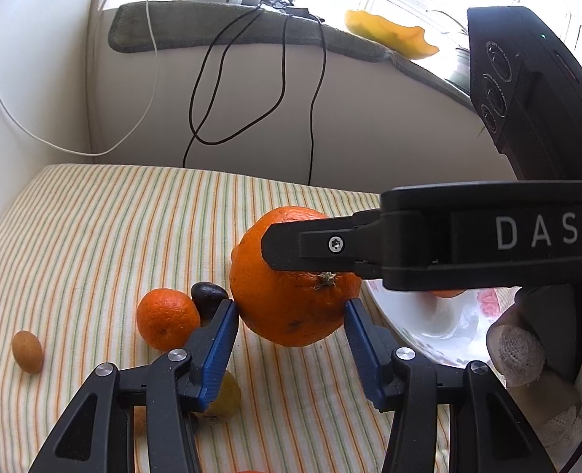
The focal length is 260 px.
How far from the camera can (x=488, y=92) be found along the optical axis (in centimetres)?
8.8

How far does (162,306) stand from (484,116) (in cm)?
21.6

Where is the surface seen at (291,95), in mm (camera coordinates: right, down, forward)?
(0, -213, 352)

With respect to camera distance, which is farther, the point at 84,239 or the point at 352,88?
the point at 352,88

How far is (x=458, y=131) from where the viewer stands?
1.425ft

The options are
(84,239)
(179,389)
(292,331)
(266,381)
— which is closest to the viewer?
(179,389)

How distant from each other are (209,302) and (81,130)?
39.0cm

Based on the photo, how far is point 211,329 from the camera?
92 mm

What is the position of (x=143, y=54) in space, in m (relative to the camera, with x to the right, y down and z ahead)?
(-0.212, -0.262, 0.257)

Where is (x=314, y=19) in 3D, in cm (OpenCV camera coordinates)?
(3.5, -32.5, 28.6)

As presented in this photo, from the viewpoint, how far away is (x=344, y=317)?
11.8 cm

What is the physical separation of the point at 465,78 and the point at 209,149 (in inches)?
22.88

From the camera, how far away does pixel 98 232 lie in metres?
0.18

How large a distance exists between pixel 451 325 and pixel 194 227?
0.837 feet

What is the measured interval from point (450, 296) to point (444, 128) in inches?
15.40

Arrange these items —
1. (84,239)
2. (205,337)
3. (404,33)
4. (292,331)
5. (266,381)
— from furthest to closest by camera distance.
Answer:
(404,33) > (84,239) > (266,381) > (292,331) > (205,337)

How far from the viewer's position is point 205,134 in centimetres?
36.8

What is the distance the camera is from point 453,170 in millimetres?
510

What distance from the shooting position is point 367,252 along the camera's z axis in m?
0.07

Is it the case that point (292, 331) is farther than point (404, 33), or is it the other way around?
point (404, 33)

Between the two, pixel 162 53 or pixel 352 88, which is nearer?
pixel 162 53

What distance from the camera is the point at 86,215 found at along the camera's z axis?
0.605 feet

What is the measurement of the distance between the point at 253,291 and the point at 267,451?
0.10m
